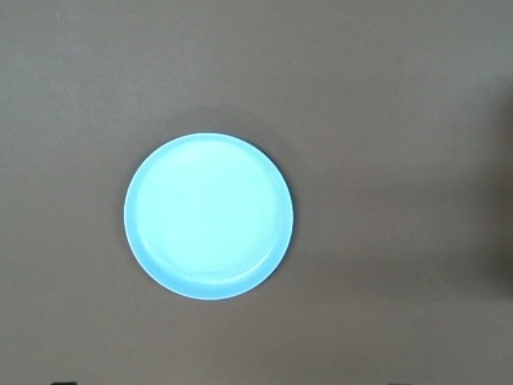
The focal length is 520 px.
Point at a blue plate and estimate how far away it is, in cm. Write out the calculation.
Location: (206, 216)
Edges: (123, 216), (294, 216)
Apparent size = 294 - 123 = 171 px
True size ≈ 19.0 cm
Depth = focal length × true size / apparent size = 520 × 19.0 / 171 = 57.8 cm
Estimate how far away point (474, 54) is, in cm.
56.5
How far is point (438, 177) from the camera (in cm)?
58.7
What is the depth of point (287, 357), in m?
0.621
